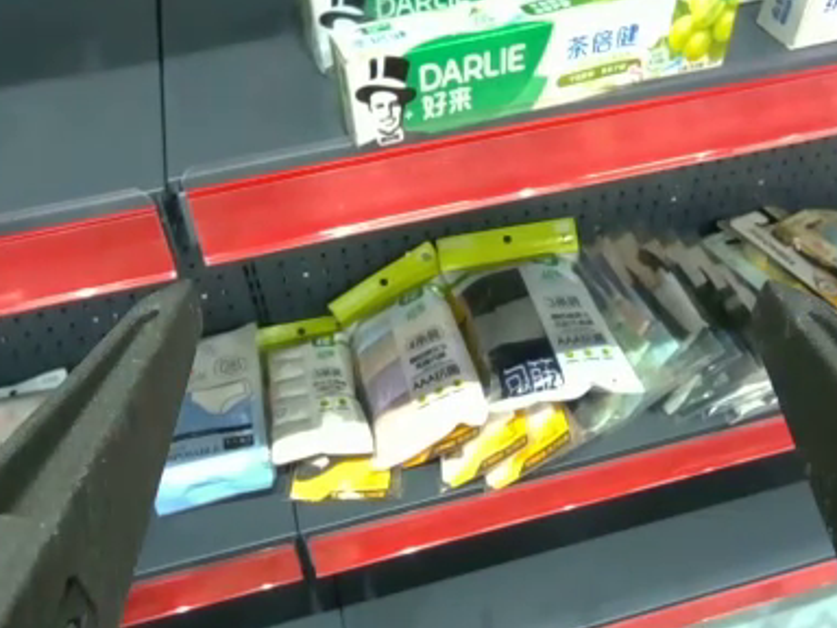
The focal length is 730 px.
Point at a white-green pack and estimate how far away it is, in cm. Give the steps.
Pixel: (443, 70)
Endpoints: (531, 1), (554, 103)
Size in pixels = √((554 - 531)² + (103 - 1)²) = 105 px
Actual size ≈ 5.3 cm
Depth = focal length × actual size / size in pixels = 730 × 5.3 / 105 = 36.8 cm
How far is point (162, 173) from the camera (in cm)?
38.7
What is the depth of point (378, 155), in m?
0.384
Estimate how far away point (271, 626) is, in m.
1.000
